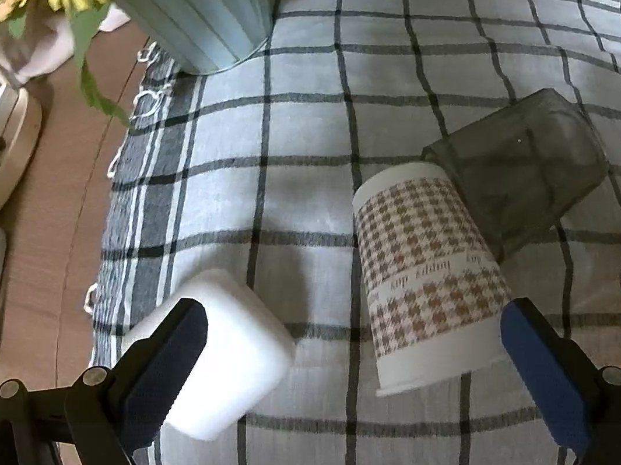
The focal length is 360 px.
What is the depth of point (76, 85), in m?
0.313
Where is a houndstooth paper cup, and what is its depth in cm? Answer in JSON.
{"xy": [437, 288], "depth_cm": 12.5}
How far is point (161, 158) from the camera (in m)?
0.240
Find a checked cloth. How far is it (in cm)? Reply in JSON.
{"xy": [408, 31], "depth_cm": 26.8}
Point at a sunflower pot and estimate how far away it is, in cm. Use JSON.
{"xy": [210, 20], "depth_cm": 21.9}
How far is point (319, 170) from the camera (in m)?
0.222
